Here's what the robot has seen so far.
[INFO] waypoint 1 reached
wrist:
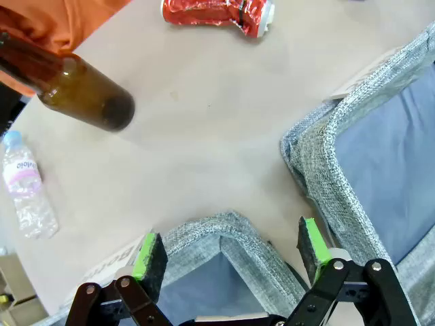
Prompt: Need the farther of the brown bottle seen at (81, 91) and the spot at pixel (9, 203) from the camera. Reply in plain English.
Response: the spot at pixel (9, 203)

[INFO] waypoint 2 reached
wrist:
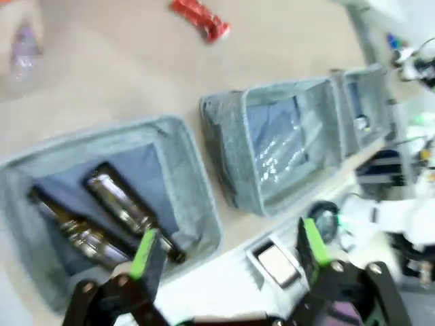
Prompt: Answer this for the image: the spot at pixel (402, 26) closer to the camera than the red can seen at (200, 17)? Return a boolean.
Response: false

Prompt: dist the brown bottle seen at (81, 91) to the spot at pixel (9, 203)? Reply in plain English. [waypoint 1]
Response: About 29.3 centimetres, straight-line.

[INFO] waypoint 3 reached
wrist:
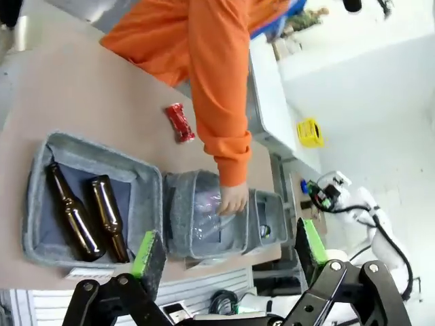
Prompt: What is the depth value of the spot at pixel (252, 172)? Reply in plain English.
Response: Its depth is about 111.8 centimetres.

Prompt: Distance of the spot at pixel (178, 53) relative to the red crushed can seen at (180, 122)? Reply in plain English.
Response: Approximately 21.6 centimetres.

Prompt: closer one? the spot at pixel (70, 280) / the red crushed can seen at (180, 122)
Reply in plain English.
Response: The spot at pixel (70, 280) is the nearer one.

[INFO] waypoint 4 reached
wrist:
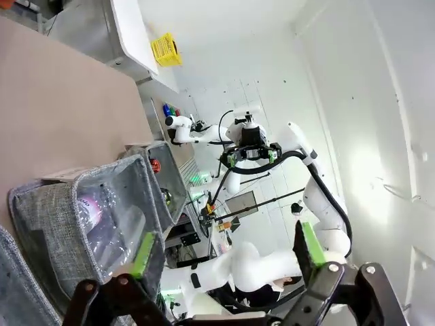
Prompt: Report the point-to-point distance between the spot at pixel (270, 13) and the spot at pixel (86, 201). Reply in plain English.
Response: ~294.7 centimetres

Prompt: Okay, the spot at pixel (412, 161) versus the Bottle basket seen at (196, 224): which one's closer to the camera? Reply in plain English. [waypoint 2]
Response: The Bottle basket seen at (196, 224) is nearer.

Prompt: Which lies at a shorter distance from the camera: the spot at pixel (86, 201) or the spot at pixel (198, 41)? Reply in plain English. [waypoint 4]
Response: The spot at pixel (86, 201), it seems.

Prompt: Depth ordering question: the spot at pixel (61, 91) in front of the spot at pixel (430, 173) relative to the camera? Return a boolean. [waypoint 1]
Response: true

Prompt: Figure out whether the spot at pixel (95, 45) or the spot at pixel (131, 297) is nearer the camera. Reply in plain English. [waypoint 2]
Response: Going with the spot at pixel (131, 297).

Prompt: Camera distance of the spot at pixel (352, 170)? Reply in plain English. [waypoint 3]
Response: About 321.4 centimetres.

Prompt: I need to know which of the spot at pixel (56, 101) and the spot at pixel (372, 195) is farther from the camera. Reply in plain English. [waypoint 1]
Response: the spot at pixel (372, 195)

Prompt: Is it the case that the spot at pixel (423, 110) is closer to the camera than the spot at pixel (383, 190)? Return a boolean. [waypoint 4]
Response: true

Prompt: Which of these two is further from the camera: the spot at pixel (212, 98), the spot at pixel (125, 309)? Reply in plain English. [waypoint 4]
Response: Looks like the spot at pixel (212, 98).

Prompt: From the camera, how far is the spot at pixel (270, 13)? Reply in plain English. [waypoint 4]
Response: 246.6 centimetres from the camera.

